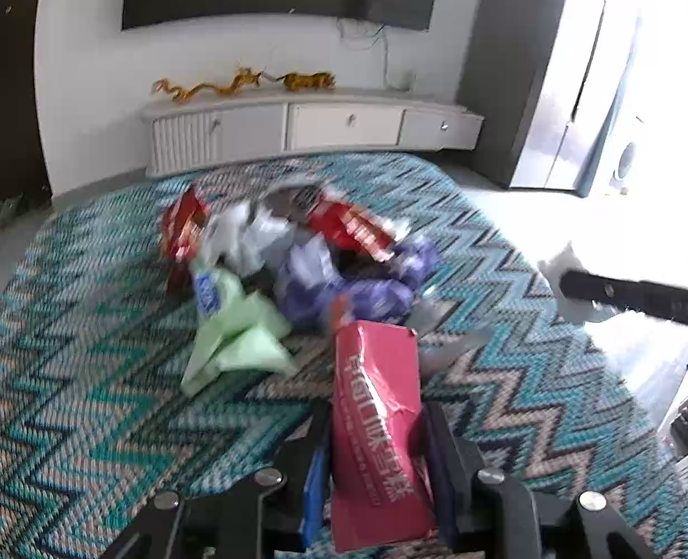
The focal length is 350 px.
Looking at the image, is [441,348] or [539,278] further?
[539,278]

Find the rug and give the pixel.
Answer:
[76,421]

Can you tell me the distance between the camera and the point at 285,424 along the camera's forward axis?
0.180 metres

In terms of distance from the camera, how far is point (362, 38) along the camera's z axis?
1.498 metres

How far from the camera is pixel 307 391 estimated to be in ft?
0.654

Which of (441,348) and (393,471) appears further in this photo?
(441,348)

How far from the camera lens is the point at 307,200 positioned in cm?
25.3

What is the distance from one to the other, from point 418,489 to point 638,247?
2.507 metres

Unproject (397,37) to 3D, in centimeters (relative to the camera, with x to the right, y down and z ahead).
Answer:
(24.7, -136.7, 155.6)

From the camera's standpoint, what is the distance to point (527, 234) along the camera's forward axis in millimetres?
1444

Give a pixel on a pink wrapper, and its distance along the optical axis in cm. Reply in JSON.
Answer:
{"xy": [379, 421], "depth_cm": 9.6}

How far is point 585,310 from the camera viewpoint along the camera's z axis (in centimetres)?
18.0

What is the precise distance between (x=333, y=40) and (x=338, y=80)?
23.7cm

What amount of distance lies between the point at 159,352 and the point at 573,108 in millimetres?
2304

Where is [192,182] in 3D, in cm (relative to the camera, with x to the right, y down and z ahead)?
(-19.6, -12.9, 40.4)

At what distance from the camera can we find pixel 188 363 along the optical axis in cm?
20.6

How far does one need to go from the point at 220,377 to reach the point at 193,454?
54 mm

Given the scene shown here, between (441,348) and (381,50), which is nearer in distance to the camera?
(441,348)

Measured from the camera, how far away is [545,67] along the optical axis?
1.326m
